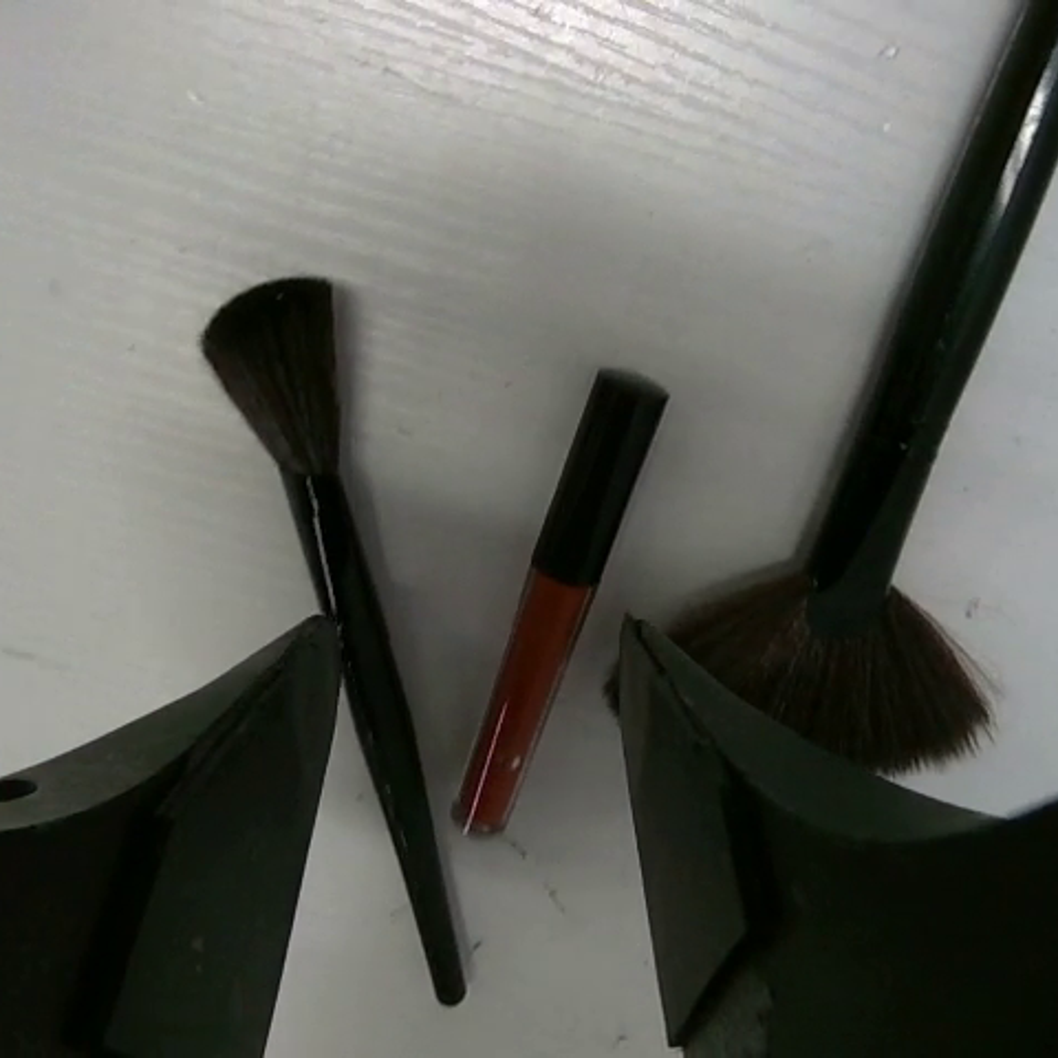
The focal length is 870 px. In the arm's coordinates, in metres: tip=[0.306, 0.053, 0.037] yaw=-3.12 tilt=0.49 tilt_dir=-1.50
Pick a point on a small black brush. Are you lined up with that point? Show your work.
Small black brush: pixel (272, 347)
Where the gripper would land: (486, 575)
Gap right in the image ~ -0.035 m
Gap up in the image ~ 0.047 m
Image right, in the arm's axes = (cos(yaw), sin(yaw)) = (cos(-3.12), sin(-3.12)) = (-1.000, -0.022)
Image up, in the arm's axes = (-sin(yaw), cos(yaw)) = (0.022, -1.000)
Move = gap right * image right + gap up * image up = -0.035 * (-1.000, -0.022) + 0.047 * (0.022, -1.000) = (0.036, -0.046) m
New position = tip + move = (0.306, 0.053) + (0.036, -0.046) = (0.342, 0.007) m
Distance to move = sqrt(0.036**2 + (-0.046)**2) = 0.058 m
Lined up (within 0.02 m)? 0.058 >= 0.02, so no
